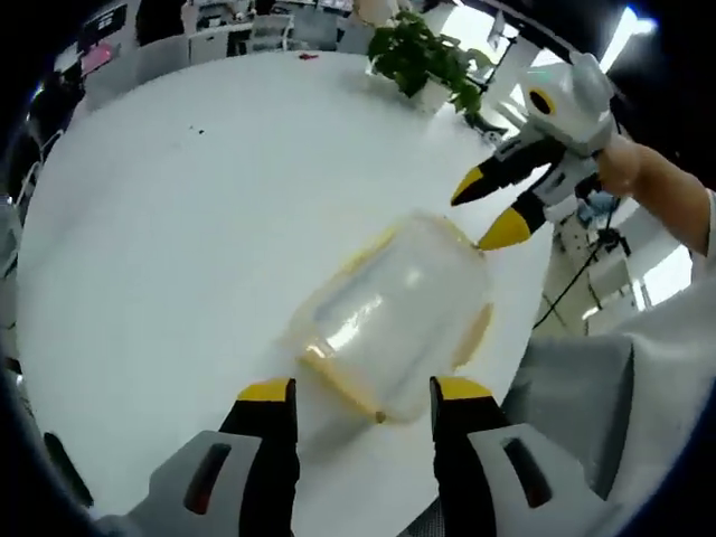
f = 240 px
please estimate depth for the spot at (278, 143)
[inches] Approximately 12.1 inches.
please estimate depth for the round white table near (201, 224)
[inches] Approximately 8.4 inches.
please estimate depth for the spot at (463, 283)
[inches] Approximately 11.5 inches.
please estimate depth for the spot at (265, 100)
[inches] Approximately 14.4 inches.
please estimate depth for the spot at (526, 99)
[inches] Approximately 5.0 inches.
please estimate depth for the spot at (431, 454)
[inches] Approximately 7.0 inches.
Tell me how far into the scene the spot at (395, 132) sits, measured from the camera. [inches] Approximately 17.0 inches.
